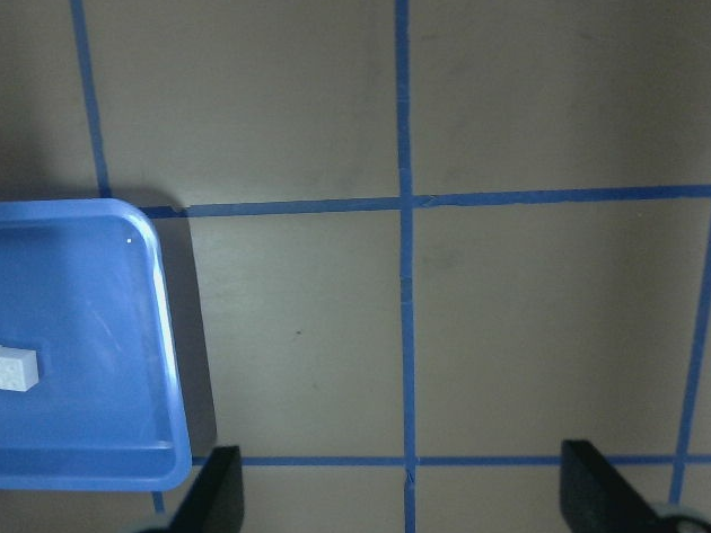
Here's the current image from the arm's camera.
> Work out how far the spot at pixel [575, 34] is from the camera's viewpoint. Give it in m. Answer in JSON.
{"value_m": 0.370}
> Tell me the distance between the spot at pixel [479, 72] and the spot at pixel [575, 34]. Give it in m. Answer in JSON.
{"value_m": 0.071}
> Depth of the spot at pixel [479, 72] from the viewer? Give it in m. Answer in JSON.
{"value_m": 0.383}
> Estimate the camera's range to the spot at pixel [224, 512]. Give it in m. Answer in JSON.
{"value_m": 0.127}
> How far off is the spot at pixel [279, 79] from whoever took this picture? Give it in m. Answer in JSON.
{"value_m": 0.395}
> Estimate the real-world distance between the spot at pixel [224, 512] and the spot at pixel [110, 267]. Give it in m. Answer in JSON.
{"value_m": 0.371}
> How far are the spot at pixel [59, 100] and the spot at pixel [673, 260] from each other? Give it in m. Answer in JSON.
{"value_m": 0.499}
